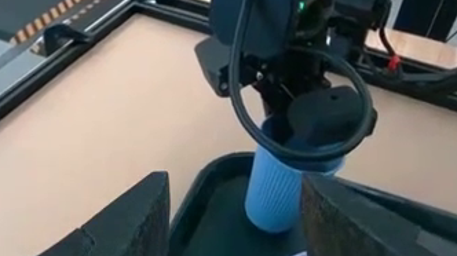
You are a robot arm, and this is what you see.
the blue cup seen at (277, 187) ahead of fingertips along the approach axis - 306 millimetres
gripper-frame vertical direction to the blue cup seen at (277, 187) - down
